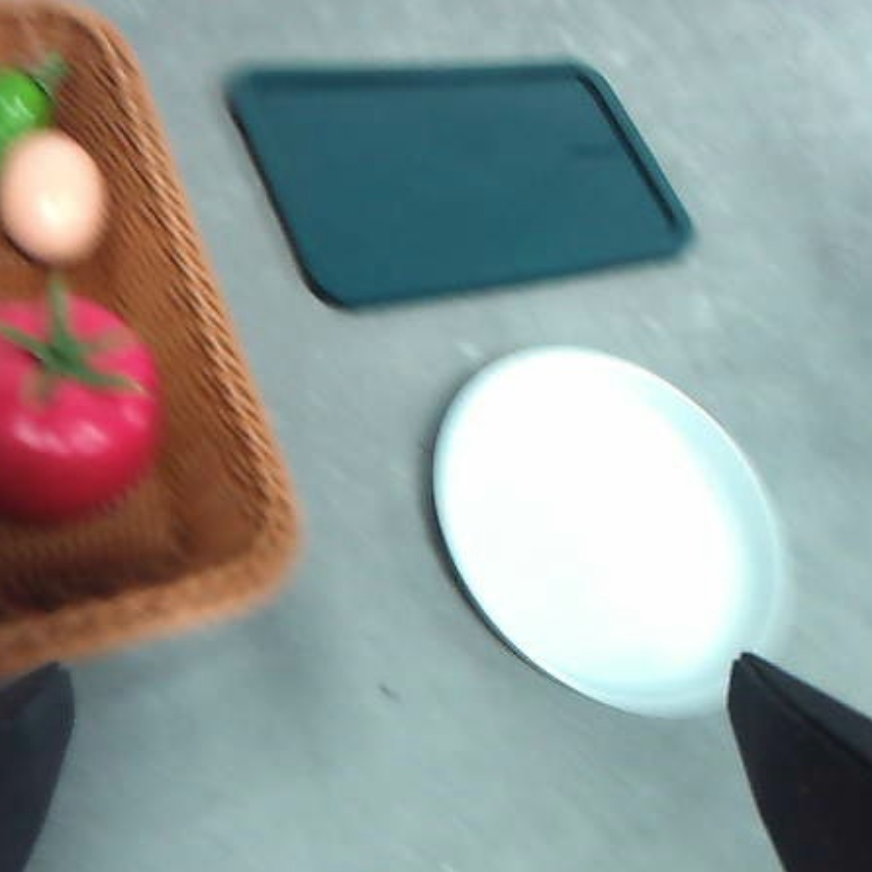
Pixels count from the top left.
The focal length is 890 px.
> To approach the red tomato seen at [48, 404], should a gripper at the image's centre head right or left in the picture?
left
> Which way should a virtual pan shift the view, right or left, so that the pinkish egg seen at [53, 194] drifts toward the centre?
left
